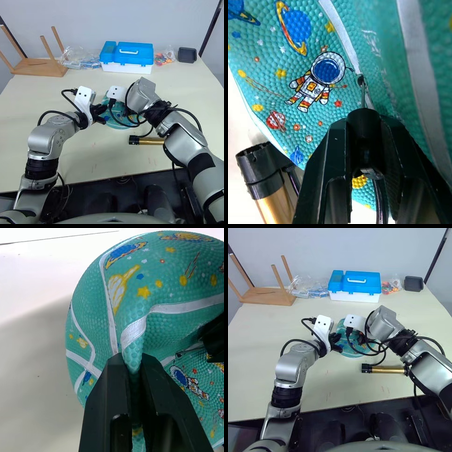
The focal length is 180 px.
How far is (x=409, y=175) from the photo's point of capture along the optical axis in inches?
2.37

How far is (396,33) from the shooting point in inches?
2.35

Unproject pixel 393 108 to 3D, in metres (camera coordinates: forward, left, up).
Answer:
(0.086, -0.025, 0.002)

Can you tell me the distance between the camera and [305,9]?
3.69 inches

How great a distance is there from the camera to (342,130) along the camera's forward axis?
0.077 m

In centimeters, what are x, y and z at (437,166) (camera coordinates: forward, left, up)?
(6.6, -3.6, -2.0)

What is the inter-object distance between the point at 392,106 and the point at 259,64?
2.88 inches

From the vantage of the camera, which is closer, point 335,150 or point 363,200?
point 335,150

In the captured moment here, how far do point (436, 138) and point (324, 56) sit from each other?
0.244 ft

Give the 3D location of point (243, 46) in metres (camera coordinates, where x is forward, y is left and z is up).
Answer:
(0.094, 0.049, 0.034)

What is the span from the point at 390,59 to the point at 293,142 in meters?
0.076

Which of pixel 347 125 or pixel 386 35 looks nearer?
pixel 386 35

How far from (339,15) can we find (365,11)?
26mm

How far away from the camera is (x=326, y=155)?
0.217 feet

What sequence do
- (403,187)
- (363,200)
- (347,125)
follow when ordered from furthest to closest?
(363,200)
(347,125)
(403,187)

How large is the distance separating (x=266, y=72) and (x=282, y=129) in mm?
34

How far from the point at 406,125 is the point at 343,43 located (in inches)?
2.31

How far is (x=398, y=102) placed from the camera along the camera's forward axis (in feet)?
0.239

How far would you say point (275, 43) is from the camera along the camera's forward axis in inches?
3.80

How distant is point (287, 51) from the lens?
0.326ft

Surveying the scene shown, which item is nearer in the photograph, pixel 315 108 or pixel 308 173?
pixel 308 173

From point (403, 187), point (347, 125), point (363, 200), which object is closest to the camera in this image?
point (403, 187)

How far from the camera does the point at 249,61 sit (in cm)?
9.7
